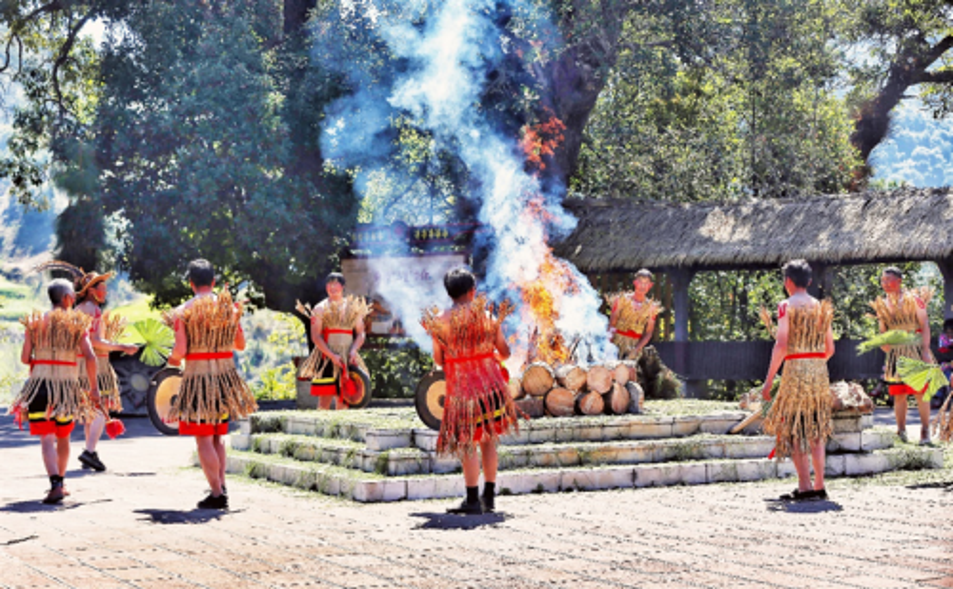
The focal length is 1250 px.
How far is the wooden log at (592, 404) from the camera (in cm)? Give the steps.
Edges: (577, 403), (604, 403)
True size ~ 26.4 cm
Size in pixels = 604 - 577 = 27 px
Depth = focal length * true size / size in pixels = 1250 * 26.4 / 27 = 1222.2 cm
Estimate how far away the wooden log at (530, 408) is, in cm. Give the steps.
Edges: (517, 407), (544, 407)
True size ~ 25.6 cm
Size in pixels = 544 - 517 = 27 px
Depth = focal length * true size / size in pixels = 1250 * 25.6 / 27 = 1185.2 cm
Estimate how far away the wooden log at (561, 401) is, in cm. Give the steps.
Edges: (544, 401), (575, 401)
True size ~ 29.6 cm
Size in pixels = 575 - 544 = 31 px
Depth = focal length * true size / size in pixels = 1250 * 29.6 / 31 = 1193.5 cm
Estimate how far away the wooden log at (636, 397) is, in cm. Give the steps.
Edges: (634, 381), (637, 413)
True size ~ 31.5 cm
Size in pixels = sqrt((637 - 634)**2 + (413 - 381)**2) = 32 px
Depth = focal length * true size / size in pixels = 1250 * 31.5 / 32 = 1230.5 cm
